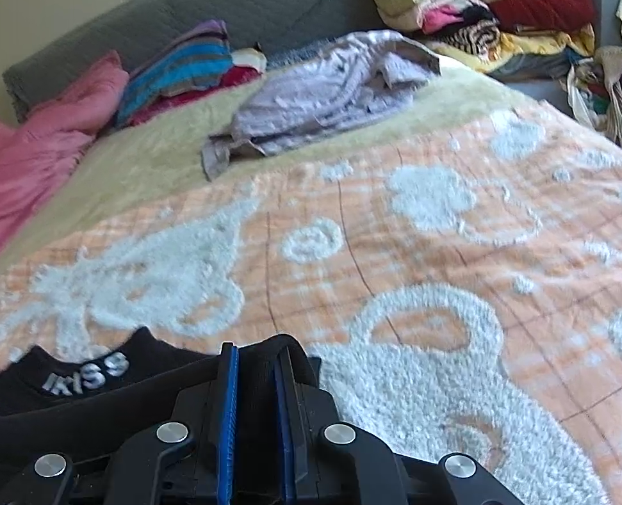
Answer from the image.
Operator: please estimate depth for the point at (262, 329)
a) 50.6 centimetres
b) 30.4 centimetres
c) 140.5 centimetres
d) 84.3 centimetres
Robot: b
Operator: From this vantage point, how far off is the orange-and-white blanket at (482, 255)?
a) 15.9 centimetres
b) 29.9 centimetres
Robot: b
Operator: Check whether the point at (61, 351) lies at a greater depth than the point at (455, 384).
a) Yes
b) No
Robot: a
